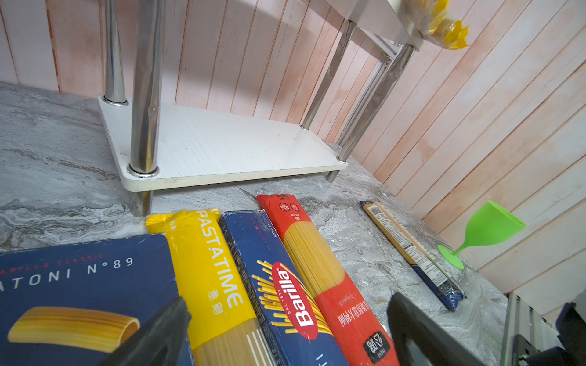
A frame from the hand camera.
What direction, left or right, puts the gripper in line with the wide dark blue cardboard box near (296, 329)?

Right.

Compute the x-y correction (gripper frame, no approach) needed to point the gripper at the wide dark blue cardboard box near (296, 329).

Right by 0.011 m, down by 0.123 m.

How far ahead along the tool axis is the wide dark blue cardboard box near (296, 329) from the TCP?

0.063 m.

